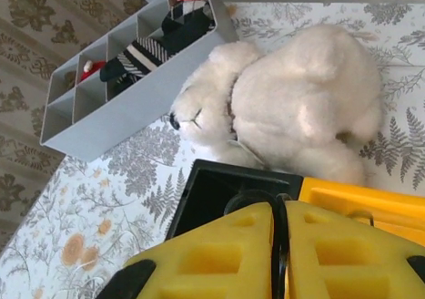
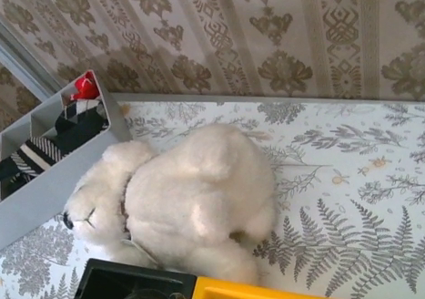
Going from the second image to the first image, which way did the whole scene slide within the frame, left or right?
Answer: Right
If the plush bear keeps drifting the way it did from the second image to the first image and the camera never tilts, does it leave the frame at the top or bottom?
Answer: Top
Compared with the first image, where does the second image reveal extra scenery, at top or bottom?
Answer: Top
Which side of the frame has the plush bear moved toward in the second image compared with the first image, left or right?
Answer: Left
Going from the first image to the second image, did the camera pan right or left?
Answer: Right
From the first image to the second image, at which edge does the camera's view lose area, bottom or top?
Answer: Bottom
